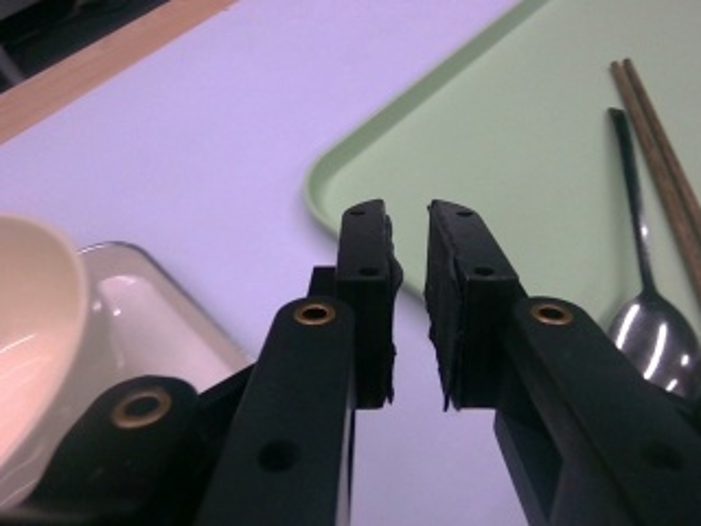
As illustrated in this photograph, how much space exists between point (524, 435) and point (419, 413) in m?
0.12

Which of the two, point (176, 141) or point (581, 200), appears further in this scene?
point (176, 141)

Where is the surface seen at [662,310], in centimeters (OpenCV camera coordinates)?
(12.5, 1.9, 18.3)

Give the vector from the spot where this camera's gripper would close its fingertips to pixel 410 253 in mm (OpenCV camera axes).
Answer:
(19, 0, 125)

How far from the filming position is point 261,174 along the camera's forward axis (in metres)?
0.28

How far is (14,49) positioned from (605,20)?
206.0 cm

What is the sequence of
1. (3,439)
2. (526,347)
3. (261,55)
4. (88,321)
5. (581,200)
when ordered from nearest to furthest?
(526,347)
(88,321)
(3,439)
(581,200)
(261,55)

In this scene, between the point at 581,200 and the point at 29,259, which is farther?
the point at 581,200

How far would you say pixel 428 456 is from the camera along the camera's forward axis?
0.588ft

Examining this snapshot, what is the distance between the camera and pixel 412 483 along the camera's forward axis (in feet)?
0.57

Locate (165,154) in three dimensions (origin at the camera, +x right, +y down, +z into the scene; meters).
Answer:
(-0.114, -0.067, 0.301)

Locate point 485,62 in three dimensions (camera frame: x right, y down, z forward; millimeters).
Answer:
(89, -132, 309)

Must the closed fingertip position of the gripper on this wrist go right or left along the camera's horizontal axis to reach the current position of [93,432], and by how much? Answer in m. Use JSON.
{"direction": "left", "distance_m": 0.041}

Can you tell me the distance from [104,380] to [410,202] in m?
0.16

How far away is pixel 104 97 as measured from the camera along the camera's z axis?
0.35 meters

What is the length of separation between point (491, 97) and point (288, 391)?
274mm

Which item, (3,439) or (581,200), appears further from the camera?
(581,200)

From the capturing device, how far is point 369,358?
0.279 feet

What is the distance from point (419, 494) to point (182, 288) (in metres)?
0.15

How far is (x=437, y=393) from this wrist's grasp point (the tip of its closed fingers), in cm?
10.6

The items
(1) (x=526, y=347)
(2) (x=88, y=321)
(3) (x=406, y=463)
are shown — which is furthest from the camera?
(3) (x=406, y=463)

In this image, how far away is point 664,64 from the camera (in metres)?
0.29

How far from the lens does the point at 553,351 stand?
0.07 metres

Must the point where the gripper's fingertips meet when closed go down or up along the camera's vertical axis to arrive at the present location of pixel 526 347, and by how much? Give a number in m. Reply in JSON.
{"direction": "down", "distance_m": 0.017}

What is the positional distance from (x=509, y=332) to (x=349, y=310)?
0.03 meters

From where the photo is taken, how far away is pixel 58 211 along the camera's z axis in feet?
0.93

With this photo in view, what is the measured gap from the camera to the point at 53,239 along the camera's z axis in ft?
0.58
